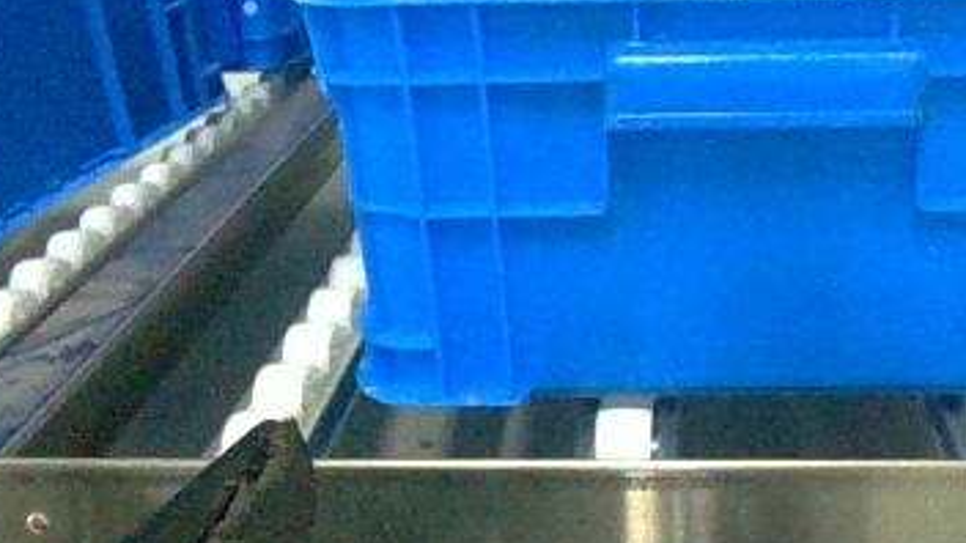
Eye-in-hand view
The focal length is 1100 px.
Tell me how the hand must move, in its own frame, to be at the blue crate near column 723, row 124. 1.4 centimeters right, 7.3 centimeters down, 25.2 centimeters forward
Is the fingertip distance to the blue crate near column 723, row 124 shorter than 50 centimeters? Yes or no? yes
